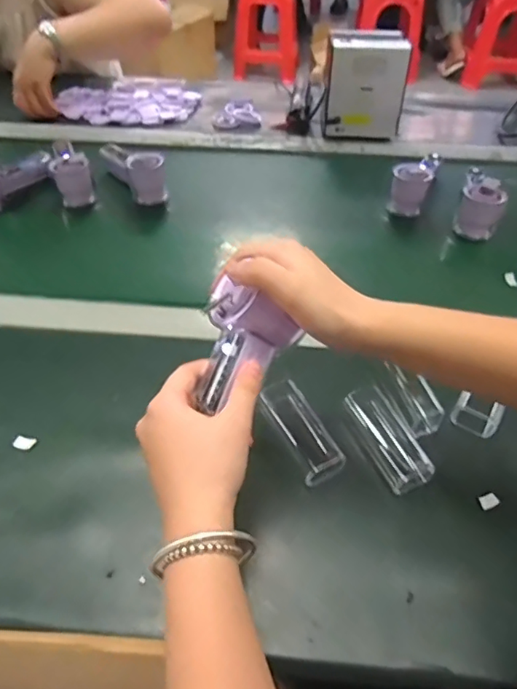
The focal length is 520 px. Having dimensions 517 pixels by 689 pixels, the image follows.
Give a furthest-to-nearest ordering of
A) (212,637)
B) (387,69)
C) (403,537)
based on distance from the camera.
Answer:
(387,69)
(403,537)
(212,637)

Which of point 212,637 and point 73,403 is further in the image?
point 73,403

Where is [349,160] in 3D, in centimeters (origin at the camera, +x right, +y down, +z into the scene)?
(15.1, -30.3, 85.6)

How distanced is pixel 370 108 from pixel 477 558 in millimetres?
728

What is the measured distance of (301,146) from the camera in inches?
35.29

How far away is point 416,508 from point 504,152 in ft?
2.278

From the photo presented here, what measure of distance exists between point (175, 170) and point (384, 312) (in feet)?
1.959

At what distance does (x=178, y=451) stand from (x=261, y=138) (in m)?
0.733

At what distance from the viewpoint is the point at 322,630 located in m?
0.393

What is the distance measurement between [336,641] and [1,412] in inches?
14.69

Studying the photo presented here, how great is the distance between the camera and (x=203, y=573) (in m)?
0.284

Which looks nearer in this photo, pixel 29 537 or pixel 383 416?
pixel 29 537

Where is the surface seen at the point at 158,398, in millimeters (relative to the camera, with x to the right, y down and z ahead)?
(-67, 36, 346)

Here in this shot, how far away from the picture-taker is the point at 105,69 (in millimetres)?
1192

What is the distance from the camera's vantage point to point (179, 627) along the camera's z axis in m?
0.272

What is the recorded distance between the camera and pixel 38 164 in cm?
79.8

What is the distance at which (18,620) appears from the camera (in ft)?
1.295

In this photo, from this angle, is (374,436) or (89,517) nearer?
(89,517)

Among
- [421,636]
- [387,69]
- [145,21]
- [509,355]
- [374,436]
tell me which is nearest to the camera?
[509,355]

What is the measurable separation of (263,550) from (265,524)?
1.09 inches

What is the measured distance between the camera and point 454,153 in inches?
35.56

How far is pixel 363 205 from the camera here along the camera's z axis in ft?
2.490

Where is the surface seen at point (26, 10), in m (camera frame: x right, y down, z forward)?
(-0.456, -0.657, 1.022)
